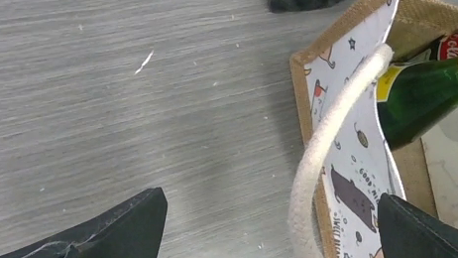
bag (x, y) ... (356, 188)
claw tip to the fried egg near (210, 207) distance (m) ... Not in view.
